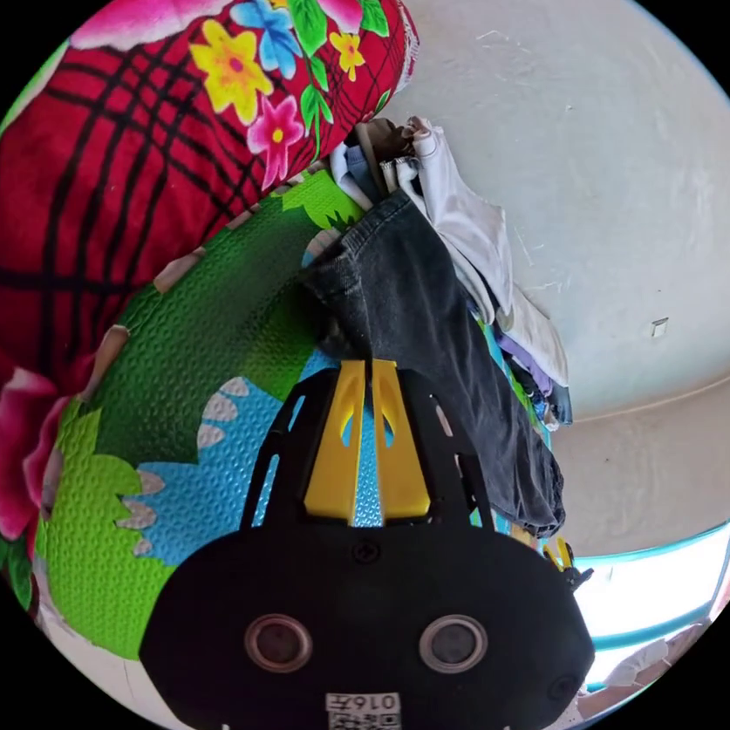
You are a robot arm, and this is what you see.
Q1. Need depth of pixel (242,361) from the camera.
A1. 17.9 centimeters

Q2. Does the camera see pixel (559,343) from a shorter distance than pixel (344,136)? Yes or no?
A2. no

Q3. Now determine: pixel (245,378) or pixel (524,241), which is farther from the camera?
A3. pixel (524,241)

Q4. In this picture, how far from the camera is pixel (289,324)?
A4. 21.7 centimeters

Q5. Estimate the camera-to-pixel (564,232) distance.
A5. 65.3 centimeters

